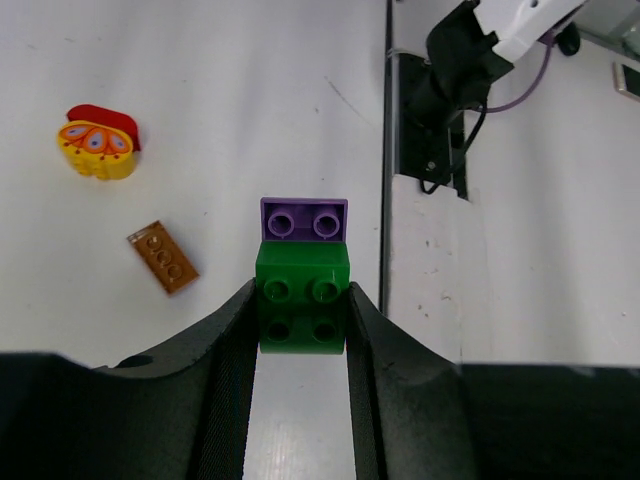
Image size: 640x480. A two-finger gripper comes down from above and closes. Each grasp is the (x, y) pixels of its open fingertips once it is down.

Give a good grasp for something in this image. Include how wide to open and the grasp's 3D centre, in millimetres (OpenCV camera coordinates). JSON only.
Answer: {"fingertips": [[54, 138], [148, 158]], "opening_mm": 86, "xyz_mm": [-212, -92, 382]}

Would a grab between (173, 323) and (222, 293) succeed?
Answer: No

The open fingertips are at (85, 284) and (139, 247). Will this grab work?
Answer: No

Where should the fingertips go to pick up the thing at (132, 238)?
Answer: [[138, 281], [190, 249]]

